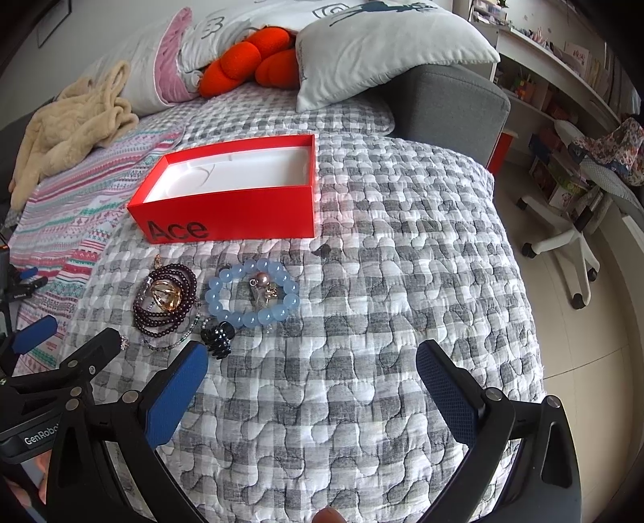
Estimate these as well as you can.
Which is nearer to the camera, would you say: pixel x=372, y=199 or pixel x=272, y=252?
pixel x=272, y=252
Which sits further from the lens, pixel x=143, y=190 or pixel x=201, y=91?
pixel x=201, y=91
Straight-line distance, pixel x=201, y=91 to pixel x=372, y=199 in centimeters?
approximately 76.0 centimetres
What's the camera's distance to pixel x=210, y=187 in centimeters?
approximately 22.0 centimetres
